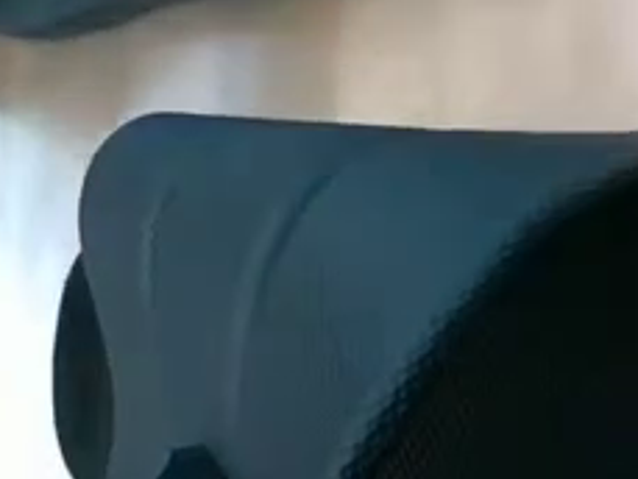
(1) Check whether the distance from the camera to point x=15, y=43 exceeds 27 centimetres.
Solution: yes
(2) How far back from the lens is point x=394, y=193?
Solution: 10.1 centimetres
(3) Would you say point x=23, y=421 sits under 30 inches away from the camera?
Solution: yes
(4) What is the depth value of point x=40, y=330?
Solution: 32.8 centimetres
